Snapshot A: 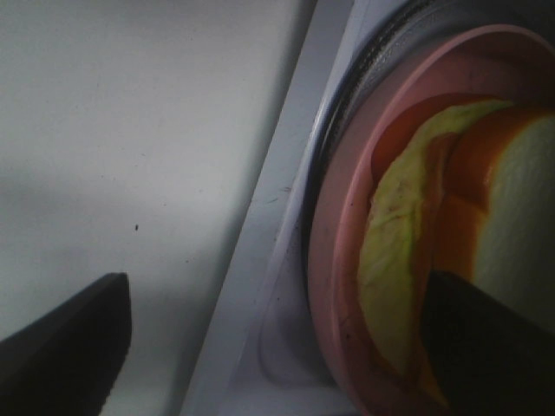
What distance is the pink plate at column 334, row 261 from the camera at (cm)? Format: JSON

{"result_cm": 16.7}

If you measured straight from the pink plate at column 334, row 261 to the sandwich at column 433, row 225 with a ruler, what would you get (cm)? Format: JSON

{"result_cm": 5.8}

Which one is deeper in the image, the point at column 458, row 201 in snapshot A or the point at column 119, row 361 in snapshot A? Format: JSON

{"result": "point at column 458, row 201 in snapshot A"}

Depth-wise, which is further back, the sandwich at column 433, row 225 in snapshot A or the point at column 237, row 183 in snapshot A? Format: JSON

{"result": "point at column 237, row 183 in snapshot A"}

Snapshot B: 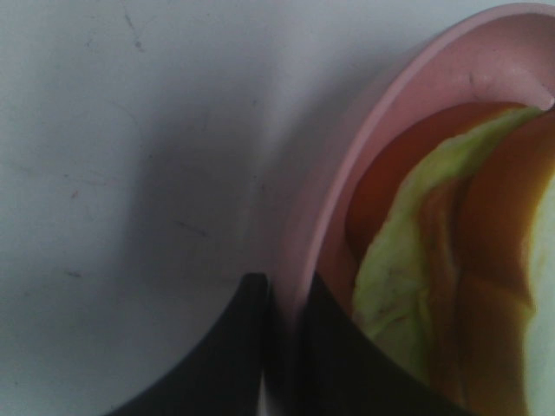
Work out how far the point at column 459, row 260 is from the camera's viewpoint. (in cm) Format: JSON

{"result_cm": 12.5}

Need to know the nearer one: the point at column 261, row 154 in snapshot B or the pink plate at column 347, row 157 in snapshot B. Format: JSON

{"result": "pink plate at column 347, row 157 in snapshot B"}

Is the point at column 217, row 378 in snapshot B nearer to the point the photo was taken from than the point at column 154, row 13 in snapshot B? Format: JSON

{"result": true}

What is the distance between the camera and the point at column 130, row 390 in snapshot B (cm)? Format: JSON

{"result_cm": 15.6}

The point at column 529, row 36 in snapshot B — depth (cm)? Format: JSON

{"result_cm": 14.0}

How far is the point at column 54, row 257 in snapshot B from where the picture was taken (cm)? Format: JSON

{"result_cm": 14.2}

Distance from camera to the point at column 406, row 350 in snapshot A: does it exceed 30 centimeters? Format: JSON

{"result": false}

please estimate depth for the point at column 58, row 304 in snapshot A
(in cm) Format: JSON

{"result_cm": 19.2}

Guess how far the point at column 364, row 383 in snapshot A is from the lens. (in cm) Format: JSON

{"result_cm": 20.5}

